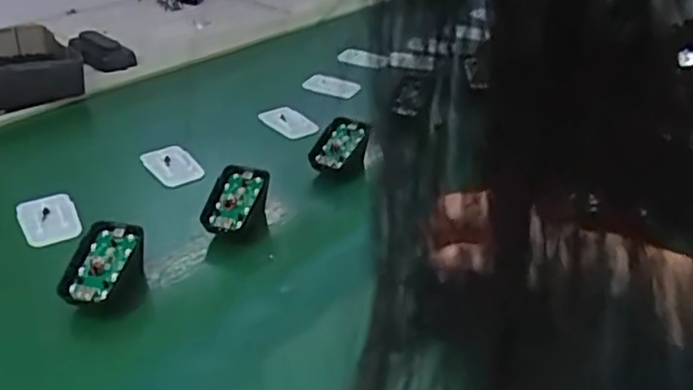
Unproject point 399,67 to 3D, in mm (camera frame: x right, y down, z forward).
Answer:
(72, -174, 866)

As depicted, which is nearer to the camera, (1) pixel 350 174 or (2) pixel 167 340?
(2) pixel 167 340

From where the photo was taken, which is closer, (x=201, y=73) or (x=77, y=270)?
(x=77, y=270)

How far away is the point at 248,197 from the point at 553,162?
39.6 cm

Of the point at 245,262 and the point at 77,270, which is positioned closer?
the point at 77,270

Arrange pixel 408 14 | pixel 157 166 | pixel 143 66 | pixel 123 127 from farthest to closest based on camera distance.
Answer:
pixel 408 14
pixel 143 66
pixel 123 127
pixel 157 166

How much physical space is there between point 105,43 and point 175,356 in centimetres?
49.9

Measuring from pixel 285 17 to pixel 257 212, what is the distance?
0.523 metres

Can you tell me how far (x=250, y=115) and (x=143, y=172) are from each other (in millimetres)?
319

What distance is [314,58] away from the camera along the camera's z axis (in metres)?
1.063

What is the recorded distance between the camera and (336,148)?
64.3cm

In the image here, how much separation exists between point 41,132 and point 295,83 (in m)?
0.447

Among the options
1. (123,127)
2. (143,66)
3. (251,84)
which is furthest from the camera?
(251,84)

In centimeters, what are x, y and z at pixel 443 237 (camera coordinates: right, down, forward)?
(7.2, 3.1, 47.0)

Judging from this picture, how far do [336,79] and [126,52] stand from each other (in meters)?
0.278

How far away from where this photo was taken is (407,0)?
1223mm

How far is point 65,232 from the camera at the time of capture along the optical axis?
1.778ft

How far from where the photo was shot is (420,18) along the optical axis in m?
1.240

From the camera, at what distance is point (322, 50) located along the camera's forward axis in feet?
3.491

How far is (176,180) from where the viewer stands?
627 mm

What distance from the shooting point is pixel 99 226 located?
0.496 m

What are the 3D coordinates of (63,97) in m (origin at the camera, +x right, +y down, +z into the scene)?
(-0.342, -0.118, 0.766)

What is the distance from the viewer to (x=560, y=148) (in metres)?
0.776
